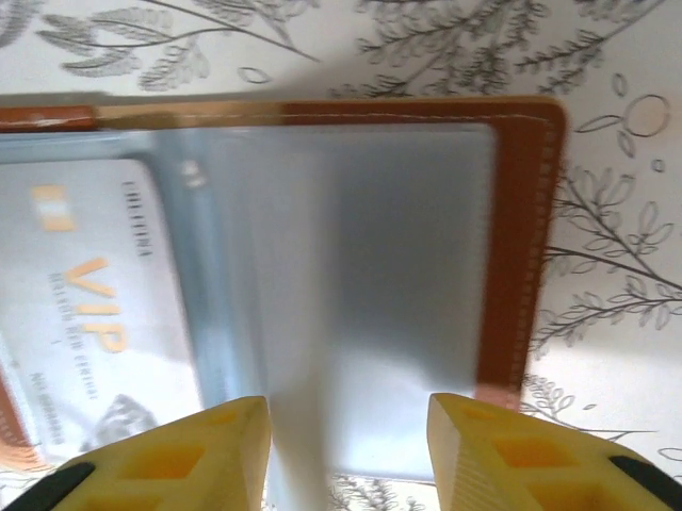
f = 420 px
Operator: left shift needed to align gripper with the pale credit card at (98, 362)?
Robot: yes
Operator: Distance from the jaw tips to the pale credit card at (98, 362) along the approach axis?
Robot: Around 1.0 in to go.
